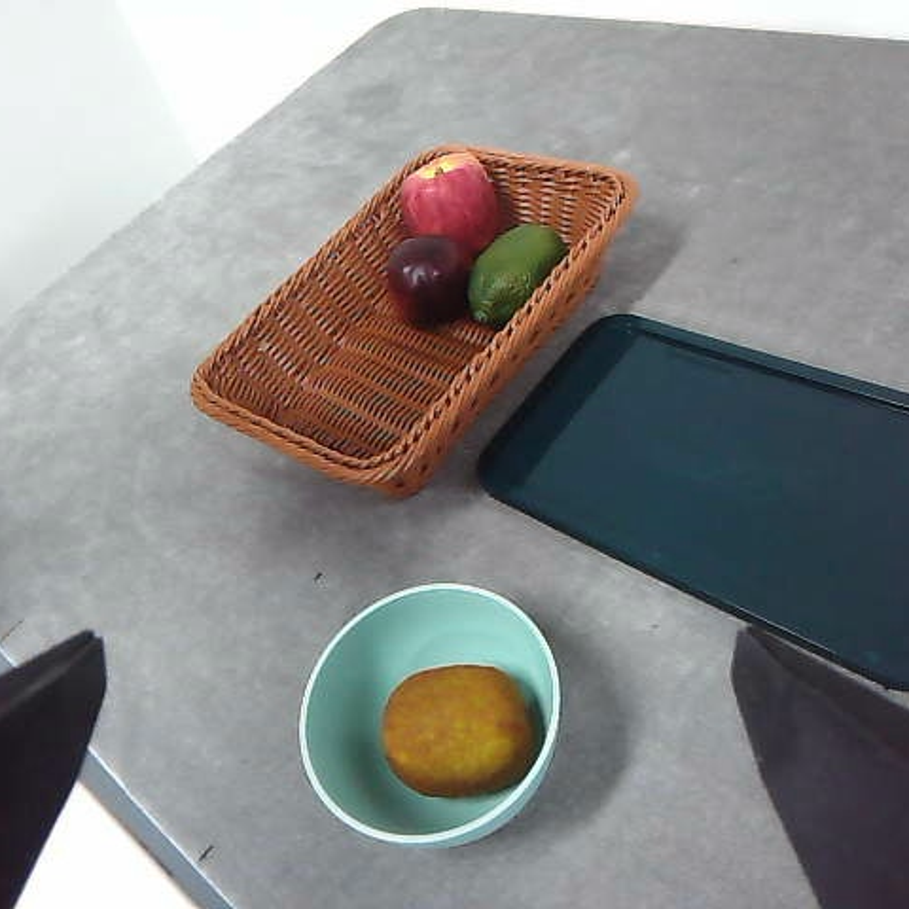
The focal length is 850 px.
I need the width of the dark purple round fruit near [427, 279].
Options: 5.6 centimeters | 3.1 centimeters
5.6 centimeters
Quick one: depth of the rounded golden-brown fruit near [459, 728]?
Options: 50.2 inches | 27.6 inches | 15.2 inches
15.2 inches
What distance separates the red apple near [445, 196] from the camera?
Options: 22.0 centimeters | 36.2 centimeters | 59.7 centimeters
59.7 centimeters
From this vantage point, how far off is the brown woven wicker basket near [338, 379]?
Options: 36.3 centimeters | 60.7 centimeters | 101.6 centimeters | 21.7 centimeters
60.7 centimeters
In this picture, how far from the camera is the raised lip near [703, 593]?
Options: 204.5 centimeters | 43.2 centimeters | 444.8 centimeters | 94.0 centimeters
43.2 centimeters
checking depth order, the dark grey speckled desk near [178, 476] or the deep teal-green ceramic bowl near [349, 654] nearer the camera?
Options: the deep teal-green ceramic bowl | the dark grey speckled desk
the deep teal-green ceramic bowl
